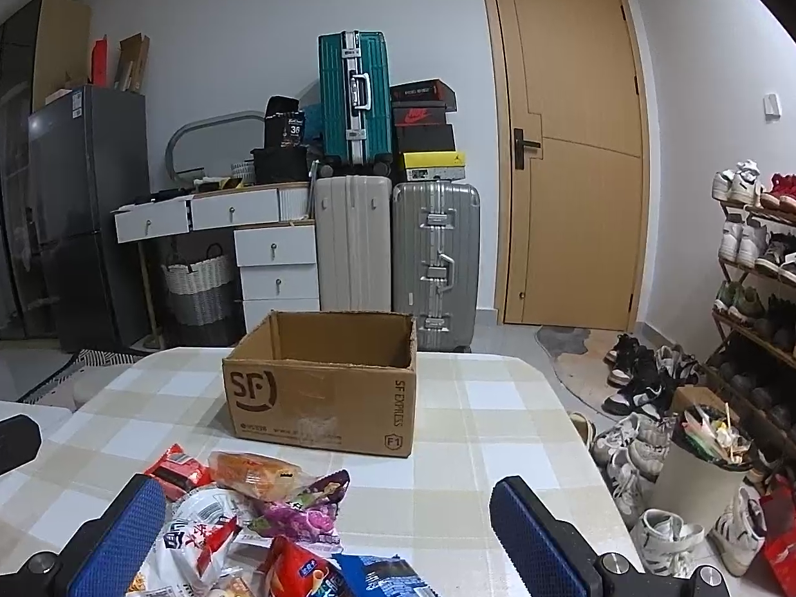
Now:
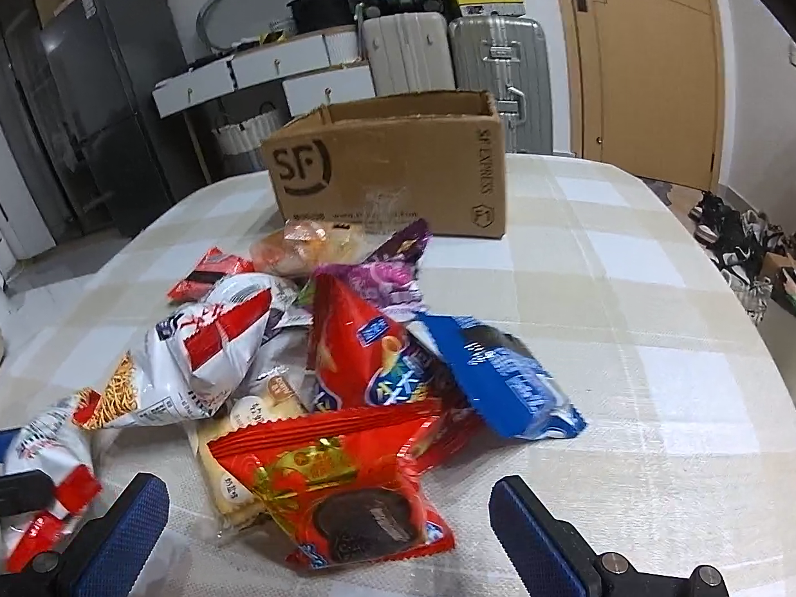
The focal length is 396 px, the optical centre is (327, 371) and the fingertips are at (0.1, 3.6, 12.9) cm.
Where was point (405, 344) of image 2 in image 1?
[326, 572]
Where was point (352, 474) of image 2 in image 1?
out of view
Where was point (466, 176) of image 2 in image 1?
[383, 413]
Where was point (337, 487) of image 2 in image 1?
out of view
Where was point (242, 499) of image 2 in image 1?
out of view
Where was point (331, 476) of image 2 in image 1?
out of view
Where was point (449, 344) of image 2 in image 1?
[354, 578]
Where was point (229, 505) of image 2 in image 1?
out of view
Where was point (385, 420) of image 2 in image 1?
out of view
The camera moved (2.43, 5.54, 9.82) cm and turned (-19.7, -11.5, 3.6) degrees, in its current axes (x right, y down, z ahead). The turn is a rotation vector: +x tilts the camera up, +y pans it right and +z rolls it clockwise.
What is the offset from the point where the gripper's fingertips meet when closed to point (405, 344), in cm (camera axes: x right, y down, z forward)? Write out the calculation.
In image 1: (326, 572)
Lens distortion: too large to triangulate
Estimated depth ≈ 15.7 cm
Right of the camera = (x - centre x) × depth / focal length = (405 - 327) × 15.7 / 396 = 3.1 cm
Down from the camera = (y - centre y) × depth / focal length = (344 - 371) × 15.7 / 396 = -1.1 cm
Offset = (right, down, depth) - fingertips = (3.1, -1.1, 15.7) - (0.1, 3.6, 12.9) = (3.0, -4.7, 2.8) cm
Between the fingers? no
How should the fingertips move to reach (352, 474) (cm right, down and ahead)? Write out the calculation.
In image 1: out of view, so can't triangulate
Estimated depth ≈ 11.5 cm
Right of the camera = (x - centre x) × depth / focal length = (352 - 327) × 11.5 / 396 = 0.7 cm
Down from the camera = (y - centre y) × depth / focal length = (474 - 371) × 11.5 / 396 = 3.0 cm
Offset = (right, down, depth) - fingertips = (0.7, 3.0, 11.5) - (0.1, 3.6, 12.9) = (0.6, -0.6, -1.4) cm
Between the fingers? yes
